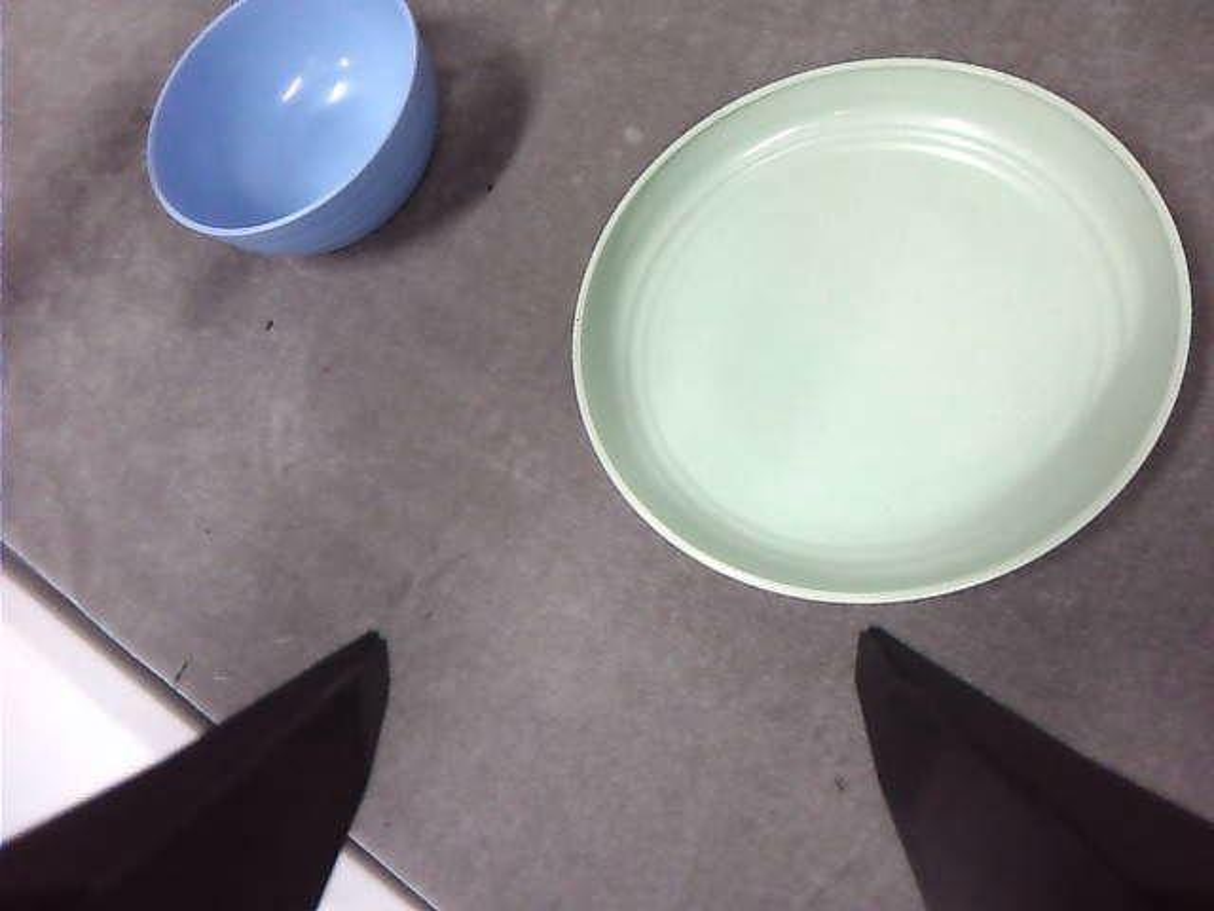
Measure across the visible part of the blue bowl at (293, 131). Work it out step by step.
Real span ≈ 12.7 cm
Edge pixels: (150, 127), (435, 127)
Apparent span = 435 - 150 = 285 px
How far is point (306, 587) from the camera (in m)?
0.354
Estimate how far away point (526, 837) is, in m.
0.296
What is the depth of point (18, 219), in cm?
48.7
